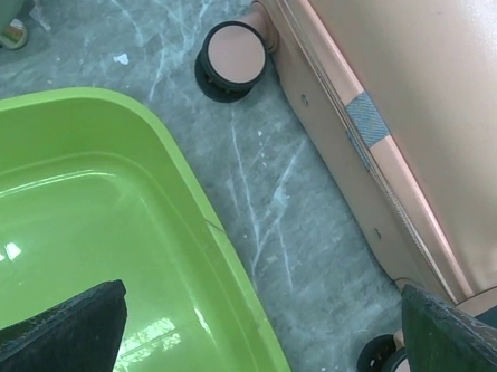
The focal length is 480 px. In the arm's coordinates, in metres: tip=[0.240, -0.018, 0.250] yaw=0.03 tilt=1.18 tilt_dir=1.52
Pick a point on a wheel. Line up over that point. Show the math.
Wheel: at (233, 54)
Going straight down, the gripper lands at: (215, 342)
Offset right in the picture ≈ 0.001 m
Offset up in the picture ≈ 0.223 m
Picture right, in the arm's axes = (cos(yaw), sin(yaw)) = (cos(0.03), sin(0.03)) = (1.000, 0.030)
Picture up, in the arm's axes = (-sin(yaw), cos(yaw)) = (-0.030, 1.000)
Move = offset right × picture right + offset up × picture up = 0.001 × (1.000, 0.030) + 0.223 × (-0.030, 1.000) = (-0.006, 0.223) m
Target = tip + move = (0.240, -0.018) + (-0.006, 0.223) = (0.234, 0.205) m
Length of the move = √((-0.006)² + 0.223²) = 0.223 m
Lined up already (within 0.02 m)? 0.223 ≥ 0.02, so no
